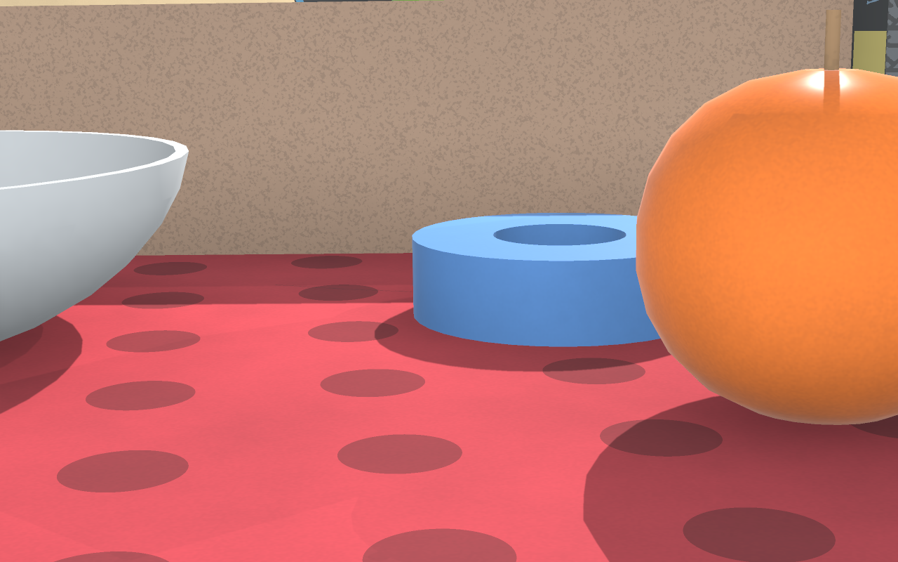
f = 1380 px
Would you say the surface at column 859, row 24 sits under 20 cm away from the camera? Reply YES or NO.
NO.
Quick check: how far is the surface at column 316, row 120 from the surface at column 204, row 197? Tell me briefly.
It comes to 4.2 cm.
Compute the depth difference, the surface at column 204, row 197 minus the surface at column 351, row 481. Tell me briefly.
Roughly 20.0 cm farther from the camera.
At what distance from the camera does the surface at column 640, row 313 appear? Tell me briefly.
Looks like 30.3 cm.
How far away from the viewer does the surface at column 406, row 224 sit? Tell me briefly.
I'd say 41.7 cm.
